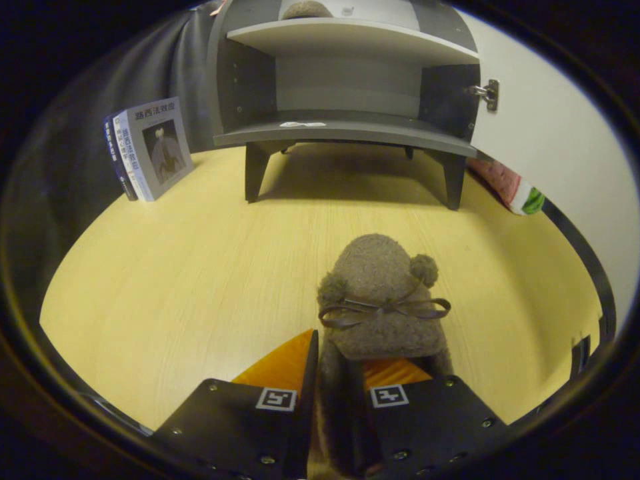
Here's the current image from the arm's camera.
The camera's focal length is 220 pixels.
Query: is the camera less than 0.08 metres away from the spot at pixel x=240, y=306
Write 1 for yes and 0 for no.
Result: 0
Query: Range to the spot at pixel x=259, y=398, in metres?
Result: That's 0.059 metres.
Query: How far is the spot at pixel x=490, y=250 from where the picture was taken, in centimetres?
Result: 24.1 centimetres or so.
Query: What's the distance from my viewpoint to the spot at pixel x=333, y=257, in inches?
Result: Depth: 9.3 inches.
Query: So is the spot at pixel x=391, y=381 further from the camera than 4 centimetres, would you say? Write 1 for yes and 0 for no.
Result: 1
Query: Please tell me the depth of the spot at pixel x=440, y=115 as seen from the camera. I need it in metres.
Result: I'd say 0.301 metres.
